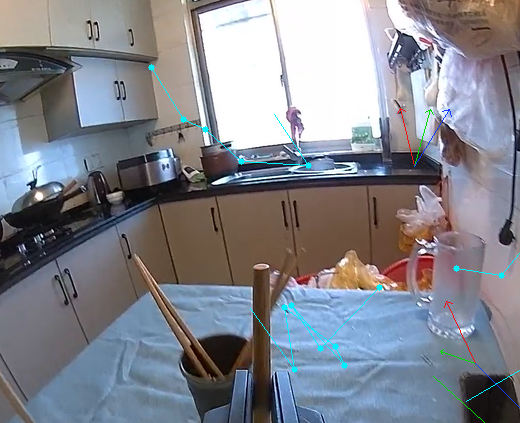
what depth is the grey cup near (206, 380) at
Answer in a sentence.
The photo places the grey cup near (206, 380) at a depth of 297 mm.
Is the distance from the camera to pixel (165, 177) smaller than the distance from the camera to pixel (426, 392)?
no
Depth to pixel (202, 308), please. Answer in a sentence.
Pixel (202, 308) appears at a camera distance of 631 mm.
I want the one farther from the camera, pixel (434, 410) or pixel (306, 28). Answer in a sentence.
Comparing pixel (306, 28) and pixel (434, 410), the more distant object is pixel (306, 28).
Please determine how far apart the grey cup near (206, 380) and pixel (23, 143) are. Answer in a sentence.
The distance from the grey cup near (206, 380) to pixel (23, 143) is 1819 mm.
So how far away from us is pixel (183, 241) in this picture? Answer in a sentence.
The camera depth at pixel (183, 241) is 1830 mm.
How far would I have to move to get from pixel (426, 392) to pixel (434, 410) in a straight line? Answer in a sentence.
Measured point to point, pixel (426, 392) and pixel (434, 410) are 32 mm apart.
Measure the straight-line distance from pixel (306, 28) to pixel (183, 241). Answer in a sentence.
Going straight from pixel (306, 28) to pixel (183, 241) covers 1515 mm.
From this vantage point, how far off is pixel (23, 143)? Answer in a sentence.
The estimated depth of pixel (23, 143) from the camera is 1505 mm.
